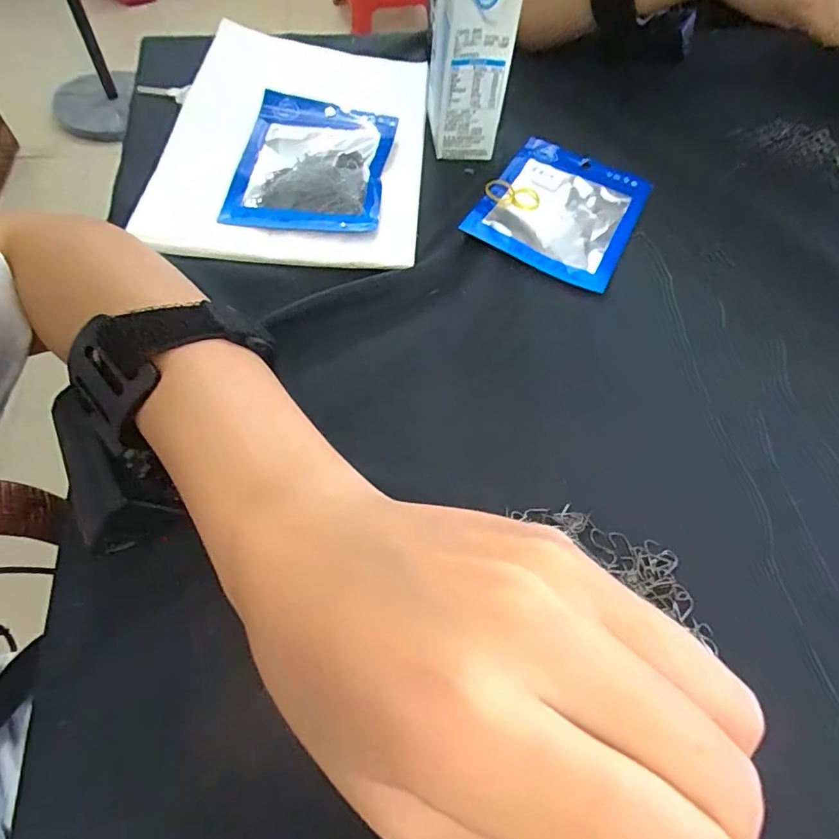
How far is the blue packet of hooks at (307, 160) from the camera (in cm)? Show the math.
Endpoints: (233, 174), (380, 204)
Actual size ≈ 10.1 cm
Size in pixels = sqrt((380 - 233)^2 + (204 - 174)^2) = 150 px
Focal length ≈ 510 px
Distance from the camera = focal length * actual size / size in pixels = 510 * 10.1 / 150 = 34.3 cm
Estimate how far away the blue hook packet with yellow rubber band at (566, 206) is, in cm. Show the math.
Endpoints: (487, 184), (625, 247)
Actual size ≈ 10.3 cm
Size in pixels = sqrt((625 - 487)^2 + (247 - 184)^2) = 152 px
Distance from the camera = focal length * actual size / size in pixels = 510 * 10.3 / 152 = 34.6 cm
